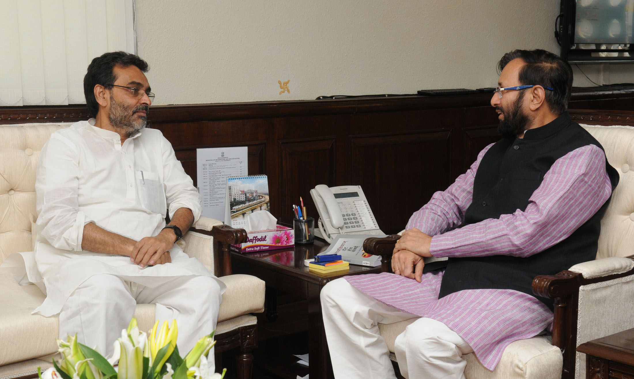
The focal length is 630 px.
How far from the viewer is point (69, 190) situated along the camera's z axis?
7.61ft

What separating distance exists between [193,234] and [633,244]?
168cm

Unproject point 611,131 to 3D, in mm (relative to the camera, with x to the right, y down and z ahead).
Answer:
(1112, -218, 2361)

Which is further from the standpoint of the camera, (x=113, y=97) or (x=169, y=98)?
(x=169, y=98)

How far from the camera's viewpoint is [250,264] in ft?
8.74

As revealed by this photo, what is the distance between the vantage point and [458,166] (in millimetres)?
4113

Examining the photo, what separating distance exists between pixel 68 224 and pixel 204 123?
1.02 m

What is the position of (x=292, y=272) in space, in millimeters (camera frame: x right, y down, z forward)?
(-95, 323, 2428)

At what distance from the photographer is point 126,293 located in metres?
2.09

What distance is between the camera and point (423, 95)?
390 centimetres

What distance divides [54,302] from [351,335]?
98 centimetres

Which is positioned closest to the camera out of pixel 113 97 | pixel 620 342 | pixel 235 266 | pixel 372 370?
pixel 620 342

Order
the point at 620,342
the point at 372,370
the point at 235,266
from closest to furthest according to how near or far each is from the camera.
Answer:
1. the point at 620,342
2. the point at 372,370
3. the point at 235,266

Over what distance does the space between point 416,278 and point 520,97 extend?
0.74 m

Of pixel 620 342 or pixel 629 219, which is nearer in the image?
pixel 620 342

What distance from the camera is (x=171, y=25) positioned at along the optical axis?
310 centimetres

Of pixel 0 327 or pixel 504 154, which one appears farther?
pixel 504 154

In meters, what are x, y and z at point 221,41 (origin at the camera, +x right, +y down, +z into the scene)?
(-0.50, -0.77, 3.26)

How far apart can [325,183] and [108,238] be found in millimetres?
1531

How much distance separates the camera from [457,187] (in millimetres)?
2473

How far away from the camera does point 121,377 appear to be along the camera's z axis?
39.6 inches

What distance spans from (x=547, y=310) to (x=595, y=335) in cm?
15

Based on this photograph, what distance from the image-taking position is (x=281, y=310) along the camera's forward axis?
3.44 m
